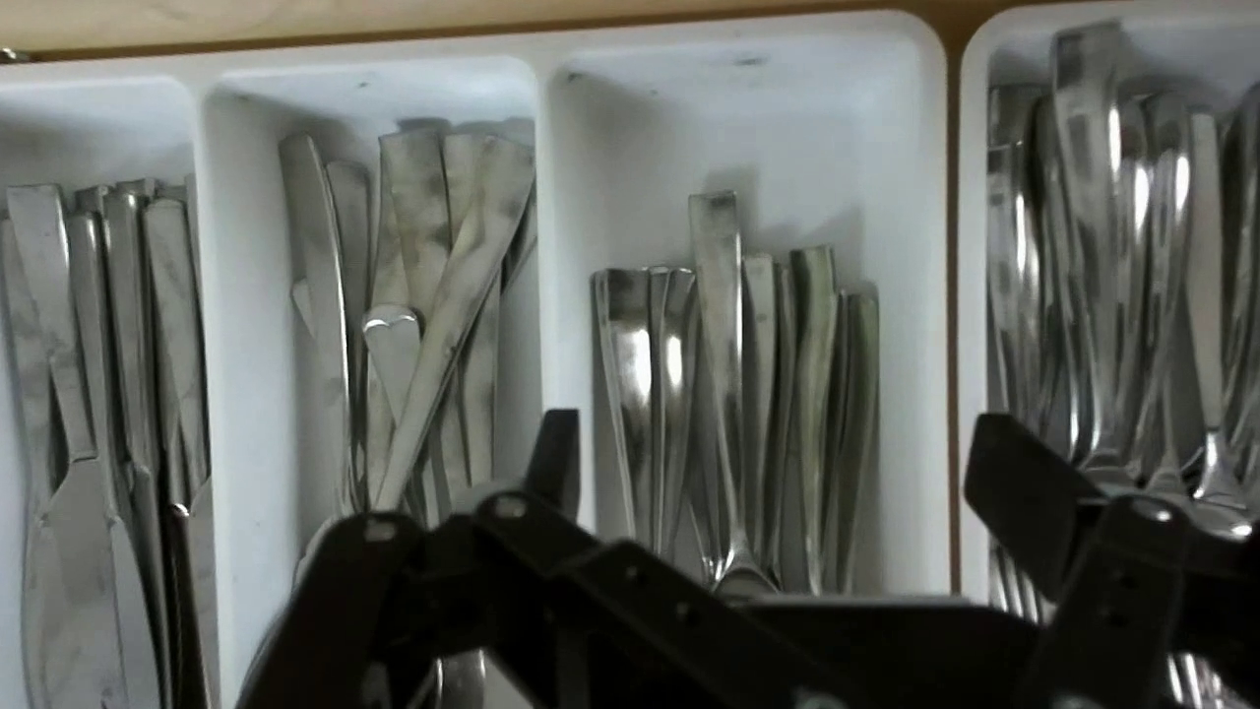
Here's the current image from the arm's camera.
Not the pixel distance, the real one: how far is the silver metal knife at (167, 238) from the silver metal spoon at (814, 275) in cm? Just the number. 24.0
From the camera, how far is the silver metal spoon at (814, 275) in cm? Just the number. 25.6
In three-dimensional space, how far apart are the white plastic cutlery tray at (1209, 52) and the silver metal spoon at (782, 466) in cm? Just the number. 18.5
